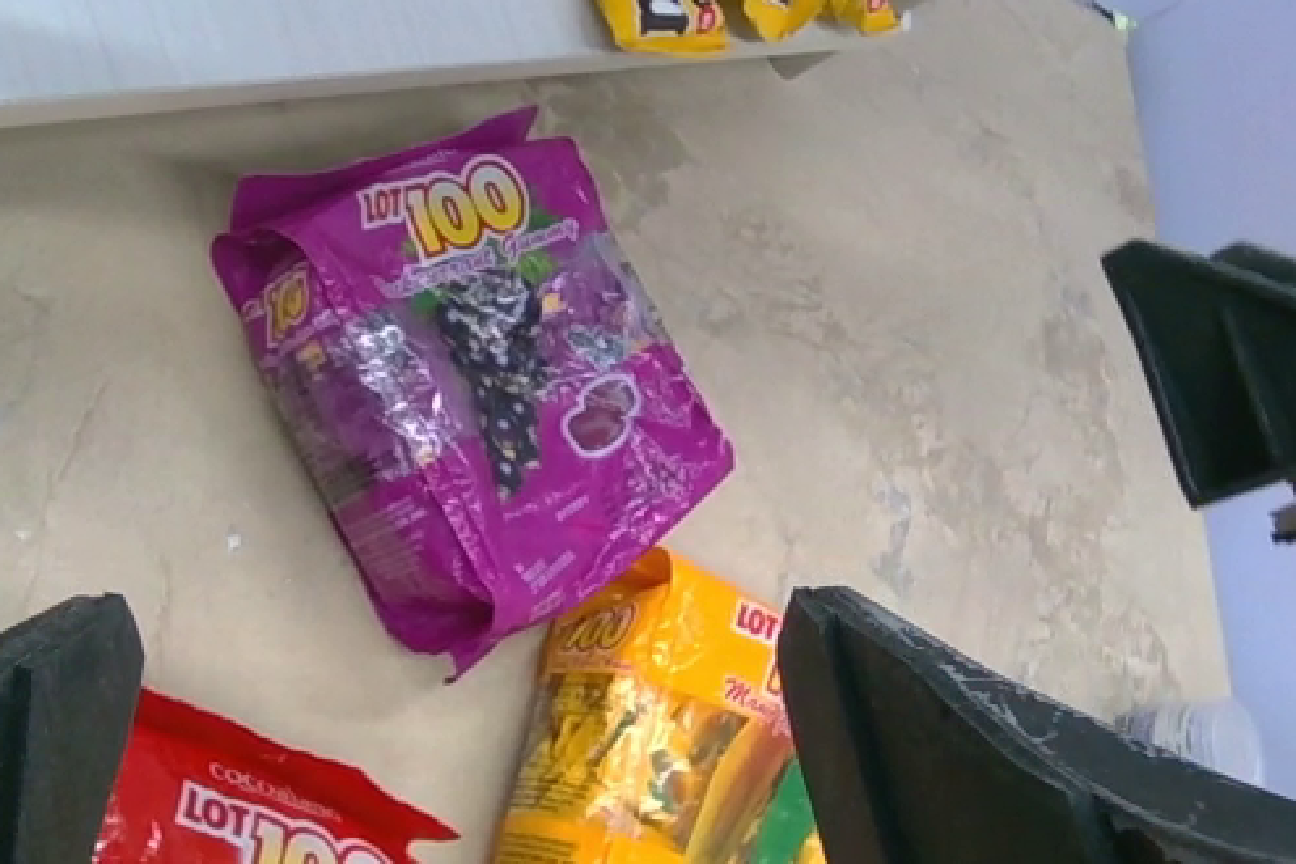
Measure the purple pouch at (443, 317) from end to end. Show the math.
Actual span ≈ 16.4 cm
Edge pixels: (363, 161), (588, 596)
Apparent span = √((588 - 363)² + (596 - 161)²) = 490 px
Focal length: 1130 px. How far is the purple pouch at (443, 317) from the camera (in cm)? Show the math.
Depth = focal length × actual span / apparent span = 1130 × 16.4 / 490 = 37.8 cm
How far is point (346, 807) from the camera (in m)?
0.306
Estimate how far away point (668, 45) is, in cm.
42.4
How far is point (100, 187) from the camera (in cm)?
36.4
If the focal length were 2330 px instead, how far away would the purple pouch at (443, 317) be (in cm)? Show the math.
Depth = focal length × actual span / apparent span = 2330 × 16.4 / 490 = 78.0 cm
